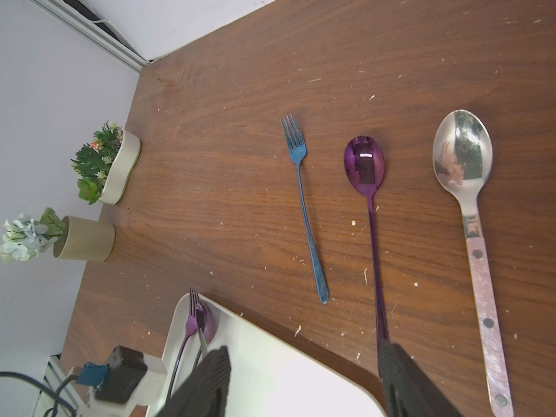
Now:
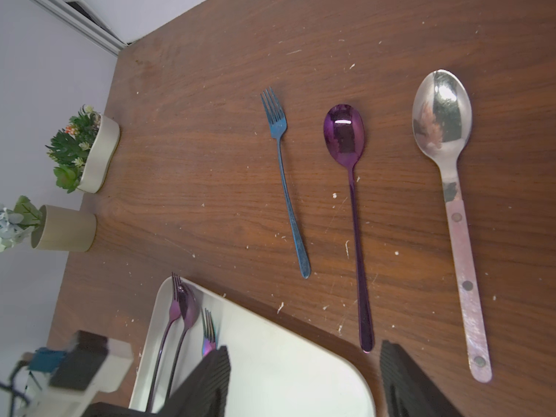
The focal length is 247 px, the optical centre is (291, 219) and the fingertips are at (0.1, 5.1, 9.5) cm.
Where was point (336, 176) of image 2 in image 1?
[355, 204]
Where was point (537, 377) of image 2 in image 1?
out of view
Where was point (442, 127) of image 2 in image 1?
[464, 167]
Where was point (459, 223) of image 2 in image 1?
[480, 260]
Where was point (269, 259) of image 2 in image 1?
[287, 281]
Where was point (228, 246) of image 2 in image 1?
[246, 266]
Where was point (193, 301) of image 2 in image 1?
[211, 319]
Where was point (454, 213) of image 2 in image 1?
[475, 249]
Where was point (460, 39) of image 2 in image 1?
[479, 77]
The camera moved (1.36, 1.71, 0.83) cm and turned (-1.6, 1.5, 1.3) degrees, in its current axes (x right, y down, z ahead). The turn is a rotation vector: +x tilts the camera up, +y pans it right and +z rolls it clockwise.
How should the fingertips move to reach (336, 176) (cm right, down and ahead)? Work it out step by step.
Match in image 1: (355, 204)
Lens distortion: small, but non-square pixels can throw off triangulation
Depth by eye ≈ 24.8 cm
Right of the camera ≈ 4.5 cm
Down from the camera ≈ -4.0 cm
Offset = (right, down, depth) - fingertips = (4.5, -4.0, 24.8) - (0.1, 5.1, 9.5) = (4.4, -9.1, 15.3) cm
Between the fingers? no
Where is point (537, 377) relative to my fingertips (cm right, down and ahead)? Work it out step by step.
Match in image 1: out of view, so can't triangulate
Depth by eye ≈ 15.1 cm
Right of the camera ≈ 15.1 cm
Down from the camera ≈ 9.0 cm
Offset = (right, down, depth) - fingertips = (15.1, 9.0, 15.1) - (0.1, 5.1, 9.5) = (15.0, 3.9, 5.6) cm
Between the fingers? no
